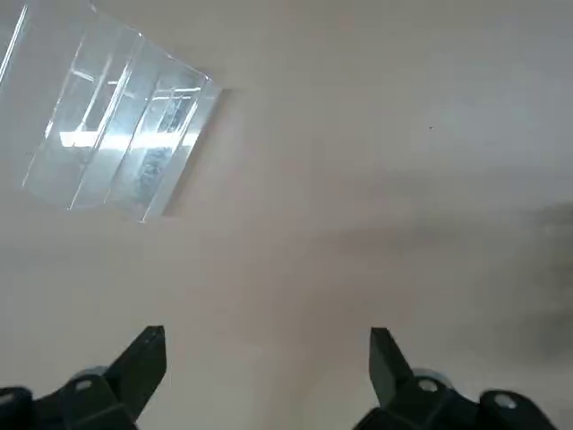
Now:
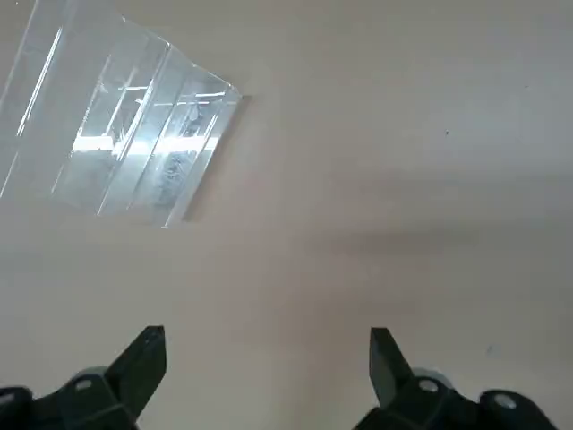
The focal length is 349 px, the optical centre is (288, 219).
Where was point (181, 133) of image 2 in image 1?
[158, 128]
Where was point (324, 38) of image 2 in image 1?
[304, 30]
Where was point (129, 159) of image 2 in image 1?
[104, 153]
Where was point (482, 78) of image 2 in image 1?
[464, 73]
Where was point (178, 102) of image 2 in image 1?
[154, 97]
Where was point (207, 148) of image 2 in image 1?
[185, 142]
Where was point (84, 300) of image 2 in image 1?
[61, 296]
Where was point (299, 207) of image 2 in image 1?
[279, 203]
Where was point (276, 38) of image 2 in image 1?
[255, 31]
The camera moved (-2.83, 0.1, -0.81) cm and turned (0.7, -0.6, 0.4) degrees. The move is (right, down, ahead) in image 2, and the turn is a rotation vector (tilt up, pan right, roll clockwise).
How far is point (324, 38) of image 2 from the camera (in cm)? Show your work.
In image 1: (304, 30)
Lens distortion: small
Corrected for the turn = (304, 30) rotated by (-0.7, 0.6, -0.4) degrees = (306, 35)
Disparity in x = 306 - 324 = -18 px
Pixels from centre = 306 - 288 = 18 px
Depth = (focal length * move right - pixels from centre * move ahead) / disparity = (349 * (-2.83) - 18 * (-0.81)) / (-18) = (-987.67 - (-14.58)) / (-18) = -973.09 / (-18) = 54.1 cm
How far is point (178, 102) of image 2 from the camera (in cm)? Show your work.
In image 1: (154, 97)
Lens distortion: small
Corrected for the turn = (154, 97) rotated by (-0.7, 0.6, -0.4) degrees = (158, 103)
Disparity in x = 158 - 178 = -20 px
Pixels from centre = 158 - 288 = -130 px
Depth = (focal length * move right - pixels from centre * move ahead) / disparity = (349 * (-2.83) - (-130) * (-0.81)) / (-20) = (-987.67 - 105.3) / (-20) = -1092.97 / (-20) = 54.6 cm
